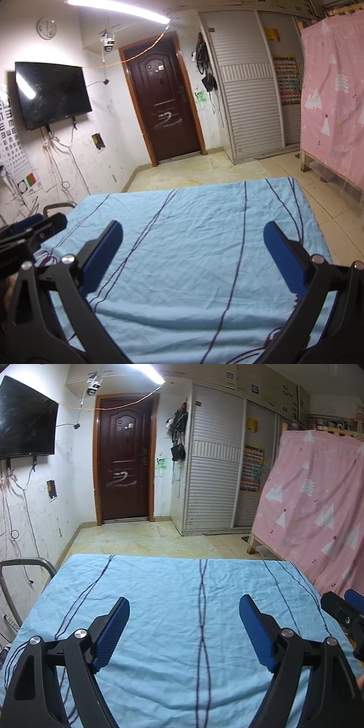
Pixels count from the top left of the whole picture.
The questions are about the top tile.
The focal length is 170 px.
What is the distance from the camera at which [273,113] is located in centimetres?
179.0

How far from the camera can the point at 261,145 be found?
2.00 meters

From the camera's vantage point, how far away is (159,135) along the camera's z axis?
2.65 meters

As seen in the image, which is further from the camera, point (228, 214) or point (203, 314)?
point (228, 214)

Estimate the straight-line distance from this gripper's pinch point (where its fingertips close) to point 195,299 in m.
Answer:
0.11

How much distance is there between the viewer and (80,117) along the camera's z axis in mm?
1463

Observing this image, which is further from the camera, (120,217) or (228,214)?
(120,217)

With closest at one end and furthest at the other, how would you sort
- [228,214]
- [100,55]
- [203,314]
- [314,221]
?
[203,314]
[314,221]
[228,214]
[100,55]

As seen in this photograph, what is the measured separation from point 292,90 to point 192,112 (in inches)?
58.68

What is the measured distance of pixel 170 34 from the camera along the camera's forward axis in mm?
1828

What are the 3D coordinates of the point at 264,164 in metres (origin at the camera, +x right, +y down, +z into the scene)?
(1.000, -0.209, 1.915)

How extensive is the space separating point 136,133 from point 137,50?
1.37m

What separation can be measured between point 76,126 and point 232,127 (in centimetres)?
172.5

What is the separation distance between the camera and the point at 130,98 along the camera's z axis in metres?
2.33

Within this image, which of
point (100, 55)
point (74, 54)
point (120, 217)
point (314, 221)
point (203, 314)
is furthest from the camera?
point (100, 55)

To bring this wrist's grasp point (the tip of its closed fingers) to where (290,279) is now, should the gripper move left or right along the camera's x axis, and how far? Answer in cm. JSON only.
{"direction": "right", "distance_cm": 4.5}

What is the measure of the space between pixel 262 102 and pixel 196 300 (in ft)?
7.01

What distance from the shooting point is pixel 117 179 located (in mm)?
2115

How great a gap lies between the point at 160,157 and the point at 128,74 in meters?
1.46

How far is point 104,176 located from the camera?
71.17 inches

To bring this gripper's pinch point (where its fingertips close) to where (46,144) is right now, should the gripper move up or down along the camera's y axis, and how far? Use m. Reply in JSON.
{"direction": "up", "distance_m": 0.302}

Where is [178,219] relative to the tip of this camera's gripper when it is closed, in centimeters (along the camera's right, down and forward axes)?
(-1.5, 3.5, 17.2)

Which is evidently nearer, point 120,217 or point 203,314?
point 203,314

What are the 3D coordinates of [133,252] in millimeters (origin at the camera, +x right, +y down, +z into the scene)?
(-79, 114, 255)

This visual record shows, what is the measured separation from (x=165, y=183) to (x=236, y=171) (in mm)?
879

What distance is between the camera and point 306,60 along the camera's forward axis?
985 mm

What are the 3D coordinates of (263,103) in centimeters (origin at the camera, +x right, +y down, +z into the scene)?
(96.6, -94.2, 174.8)
